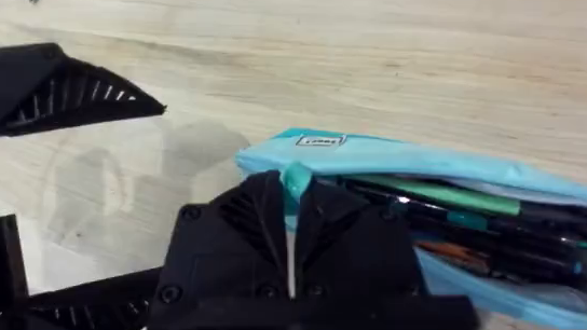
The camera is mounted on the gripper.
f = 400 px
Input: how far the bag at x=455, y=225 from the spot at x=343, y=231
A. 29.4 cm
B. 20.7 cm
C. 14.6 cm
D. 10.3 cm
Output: D.
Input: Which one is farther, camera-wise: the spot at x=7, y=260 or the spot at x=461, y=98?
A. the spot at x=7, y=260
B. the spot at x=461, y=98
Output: B.
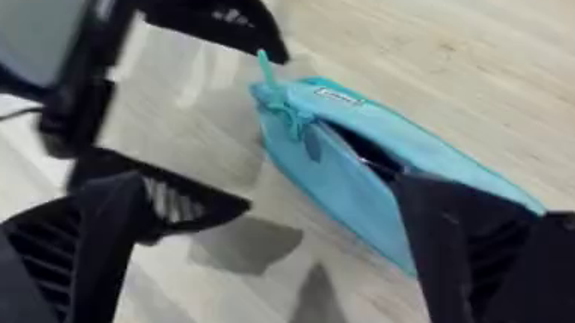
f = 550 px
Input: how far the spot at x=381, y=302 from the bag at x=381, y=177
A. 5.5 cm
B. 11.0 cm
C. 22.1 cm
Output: B.
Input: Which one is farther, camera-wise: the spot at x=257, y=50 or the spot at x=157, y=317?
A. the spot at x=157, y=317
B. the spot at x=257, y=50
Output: A.
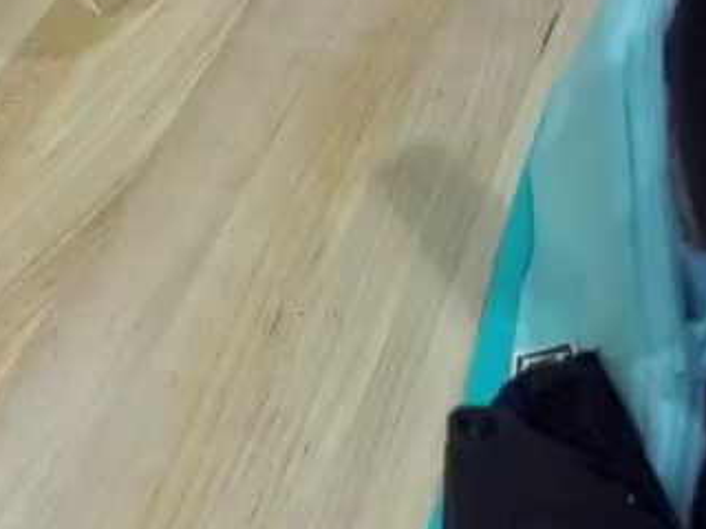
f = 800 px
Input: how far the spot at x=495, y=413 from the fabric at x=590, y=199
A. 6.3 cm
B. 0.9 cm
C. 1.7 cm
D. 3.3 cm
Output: A.
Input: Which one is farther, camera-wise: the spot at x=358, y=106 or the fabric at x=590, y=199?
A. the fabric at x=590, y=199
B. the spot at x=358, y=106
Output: B.
